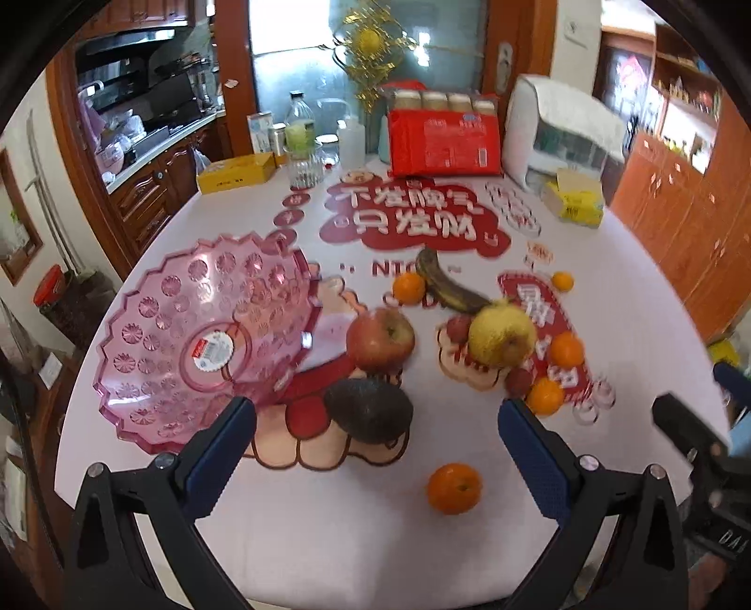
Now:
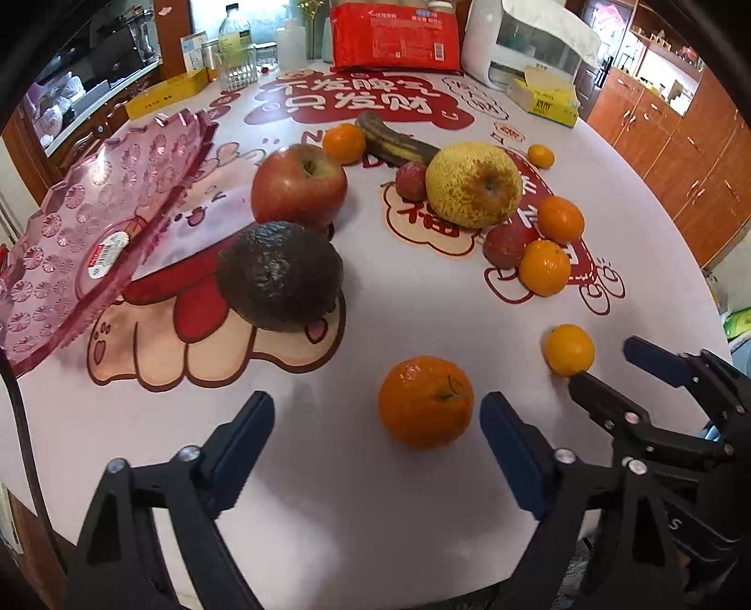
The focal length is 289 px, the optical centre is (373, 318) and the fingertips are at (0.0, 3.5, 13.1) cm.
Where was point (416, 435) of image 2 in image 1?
[446, 506]
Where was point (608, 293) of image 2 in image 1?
[599, 404]
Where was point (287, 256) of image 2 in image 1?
[380, 404]
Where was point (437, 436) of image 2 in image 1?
[459, 508]
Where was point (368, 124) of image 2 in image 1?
[427, 269]
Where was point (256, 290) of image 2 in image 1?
[362, 424]
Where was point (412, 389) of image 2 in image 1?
[448, 482]
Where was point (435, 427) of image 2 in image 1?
[457, 503]
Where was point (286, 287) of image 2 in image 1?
[378, 423]
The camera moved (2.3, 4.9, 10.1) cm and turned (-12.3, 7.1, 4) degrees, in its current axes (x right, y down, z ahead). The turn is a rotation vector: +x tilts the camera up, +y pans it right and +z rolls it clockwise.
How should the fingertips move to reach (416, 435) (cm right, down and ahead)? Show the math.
Same point in image 1: (446, 506)
Lens distortion: too large to triangulate
Depth ≈ 11.8 cm
Right of the camera ≈ 1.8 cm
Down from the camera ≈ 5.1 cm
From the fingertips = (right, down, depth) - fingertips = (1.8, 5.1, 11.8) - (0.0, 3.5, 13.1) = (1.8, 1.6, -1.3) cm
Is that point where the fingertips would close? maybe
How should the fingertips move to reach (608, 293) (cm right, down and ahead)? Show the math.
Same point in image 1: (599, 404)
Lens distortion: too large to triangulate
Depth ≈ 20.2 cm
Right of the camera ≈ 21.7 cm
Down from the camera ≈ -2.3 cm
From the fingertips = (right, down, depth) - fingertips = (21.7, -2.3, 20.2) - (0.0, 3.5, 13.1) = (21.7, -5.8, 7.1) cm
Is that point where the fingertips would close? no
